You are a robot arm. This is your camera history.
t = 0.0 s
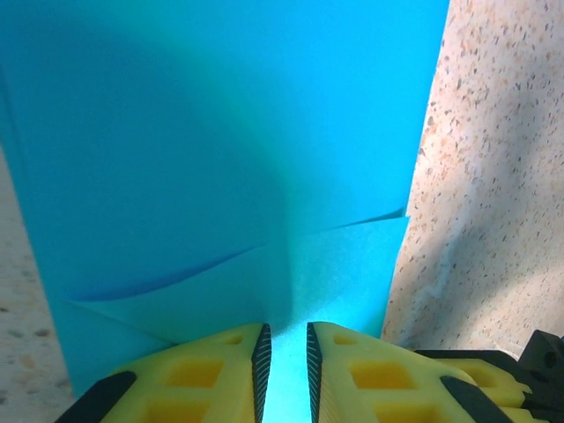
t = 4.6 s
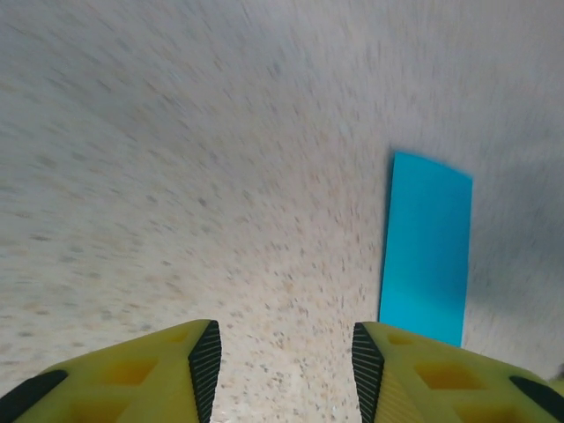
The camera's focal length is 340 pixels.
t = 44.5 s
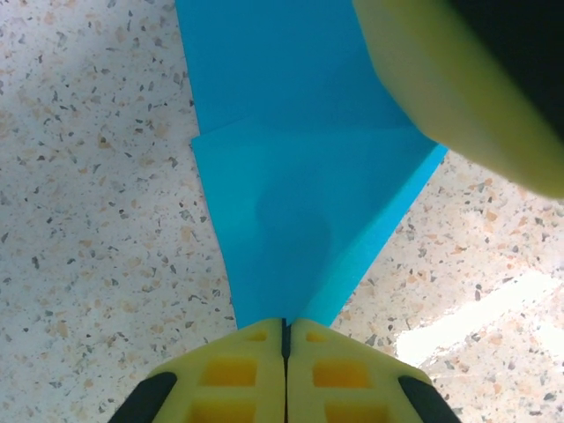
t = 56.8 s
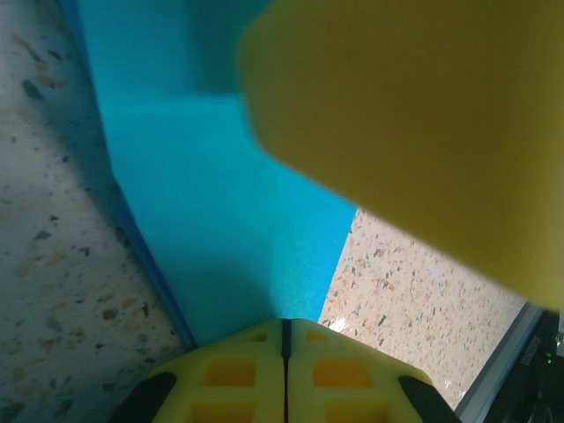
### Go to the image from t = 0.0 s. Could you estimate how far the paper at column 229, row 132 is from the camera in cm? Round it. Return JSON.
{"result_cm": 7}

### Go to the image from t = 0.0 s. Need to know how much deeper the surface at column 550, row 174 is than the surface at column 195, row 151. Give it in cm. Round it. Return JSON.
{"result_cm": 12}

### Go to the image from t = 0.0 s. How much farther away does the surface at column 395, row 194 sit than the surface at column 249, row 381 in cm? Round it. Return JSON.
{"result_cm": 4}

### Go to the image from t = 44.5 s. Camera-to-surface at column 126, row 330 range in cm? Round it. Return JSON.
{"result_cm": 11}

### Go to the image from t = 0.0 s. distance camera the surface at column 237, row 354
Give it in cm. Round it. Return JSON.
{"result_cm": 7}

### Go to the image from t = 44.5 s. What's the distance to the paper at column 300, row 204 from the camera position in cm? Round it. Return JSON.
{"result_cm": 11}

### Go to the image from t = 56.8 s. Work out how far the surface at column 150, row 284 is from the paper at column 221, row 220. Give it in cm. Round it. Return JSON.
{"result_cm": 2}

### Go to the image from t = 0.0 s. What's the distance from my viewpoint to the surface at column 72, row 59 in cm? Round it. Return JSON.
{"result_cm": 5}

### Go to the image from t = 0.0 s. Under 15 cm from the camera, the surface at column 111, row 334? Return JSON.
{"result": true}

